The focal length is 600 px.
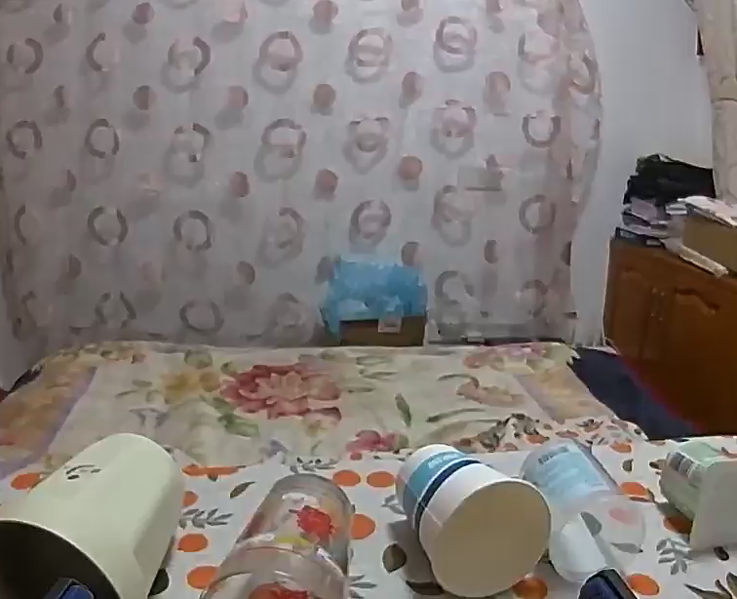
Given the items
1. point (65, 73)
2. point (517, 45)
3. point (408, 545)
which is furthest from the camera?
point (517, 45)

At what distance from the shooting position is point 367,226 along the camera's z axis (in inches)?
86.97

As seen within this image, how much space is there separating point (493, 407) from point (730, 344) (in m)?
0.934

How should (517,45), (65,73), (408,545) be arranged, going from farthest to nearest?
(517,45) > (65,73) > (408,545)

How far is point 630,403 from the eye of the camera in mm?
1239

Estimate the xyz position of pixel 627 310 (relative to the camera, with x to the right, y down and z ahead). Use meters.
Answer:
(1.026, 0.013, 2.237)

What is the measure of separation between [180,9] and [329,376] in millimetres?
1486

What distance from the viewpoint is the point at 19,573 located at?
24.4 centimetres

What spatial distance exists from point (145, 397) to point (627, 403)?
104.9 cm

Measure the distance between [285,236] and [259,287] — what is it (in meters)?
0.209

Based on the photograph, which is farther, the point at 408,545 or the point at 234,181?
the point at 234,181

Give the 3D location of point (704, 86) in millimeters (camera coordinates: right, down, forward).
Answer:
(1453, -996, 2225)

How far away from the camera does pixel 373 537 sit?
0.348 metres

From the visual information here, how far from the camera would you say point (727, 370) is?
159.7 cm

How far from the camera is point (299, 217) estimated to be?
7.104ft

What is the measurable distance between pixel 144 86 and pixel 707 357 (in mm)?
2103

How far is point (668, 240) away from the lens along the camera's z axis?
2.008 metres

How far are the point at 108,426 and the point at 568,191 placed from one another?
1.859 metres

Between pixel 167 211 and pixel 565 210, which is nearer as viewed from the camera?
pixel 167 211

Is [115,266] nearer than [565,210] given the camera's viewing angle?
Yes

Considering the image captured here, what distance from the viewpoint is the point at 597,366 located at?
4.818ft

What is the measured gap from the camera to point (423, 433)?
1.092 metres

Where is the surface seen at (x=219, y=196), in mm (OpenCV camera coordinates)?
(-525, -381, 2098)
